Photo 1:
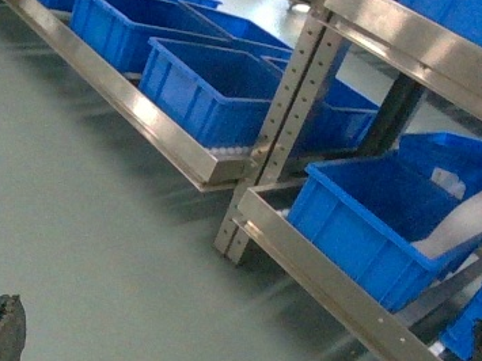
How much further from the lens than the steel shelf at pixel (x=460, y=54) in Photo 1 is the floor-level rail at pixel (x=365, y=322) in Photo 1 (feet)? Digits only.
0.8
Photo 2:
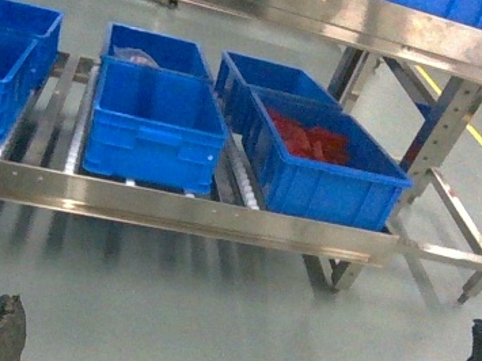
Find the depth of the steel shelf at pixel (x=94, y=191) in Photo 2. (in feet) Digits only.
4.1
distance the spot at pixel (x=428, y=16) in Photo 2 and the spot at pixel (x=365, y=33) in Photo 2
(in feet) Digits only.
0.4
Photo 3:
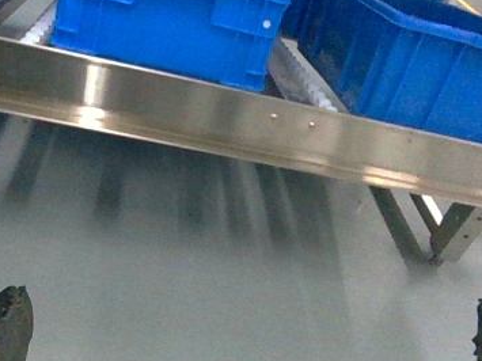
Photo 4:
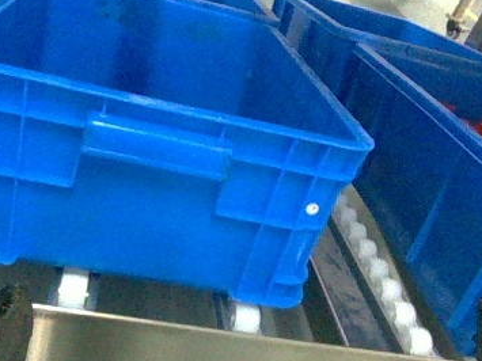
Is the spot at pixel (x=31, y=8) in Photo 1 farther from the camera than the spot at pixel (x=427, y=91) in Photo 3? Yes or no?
yes
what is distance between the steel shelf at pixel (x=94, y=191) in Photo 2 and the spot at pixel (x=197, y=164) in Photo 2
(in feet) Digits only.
0.8
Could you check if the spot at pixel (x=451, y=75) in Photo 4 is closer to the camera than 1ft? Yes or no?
no
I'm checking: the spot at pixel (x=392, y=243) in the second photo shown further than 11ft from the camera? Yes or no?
no
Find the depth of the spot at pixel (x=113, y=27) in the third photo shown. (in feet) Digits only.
2.4
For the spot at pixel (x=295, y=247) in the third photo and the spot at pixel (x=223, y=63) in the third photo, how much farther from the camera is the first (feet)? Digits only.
0.9
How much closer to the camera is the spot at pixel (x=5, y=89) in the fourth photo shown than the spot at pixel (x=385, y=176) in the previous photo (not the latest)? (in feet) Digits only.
1.7
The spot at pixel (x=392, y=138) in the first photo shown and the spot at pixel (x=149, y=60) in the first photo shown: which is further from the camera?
spot at pixel (x=392, y=138) in the first photo shown
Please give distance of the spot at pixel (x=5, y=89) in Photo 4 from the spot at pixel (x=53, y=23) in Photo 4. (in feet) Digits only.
1.4
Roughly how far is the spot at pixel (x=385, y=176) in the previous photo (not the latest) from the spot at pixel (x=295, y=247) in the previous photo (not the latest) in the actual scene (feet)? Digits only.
0.9
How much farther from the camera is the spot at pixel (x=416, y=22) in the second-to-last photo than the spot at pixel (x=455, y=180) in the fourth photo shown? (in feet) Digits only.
0.7
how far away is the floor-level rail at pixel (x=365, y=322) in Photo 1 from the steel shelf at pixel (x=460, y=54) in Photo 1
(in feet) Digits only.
1.9
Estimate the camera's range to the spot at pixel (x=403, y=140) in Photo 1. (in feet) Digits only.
5.4
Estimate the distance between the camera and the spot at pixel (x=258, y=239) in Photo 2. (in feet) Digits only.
4.6
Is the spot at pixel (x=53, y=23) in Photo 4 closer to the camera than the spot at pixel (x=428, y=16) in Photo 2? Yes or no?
yes
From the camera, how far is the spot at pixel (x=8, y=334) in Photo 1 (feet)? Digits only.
0.3
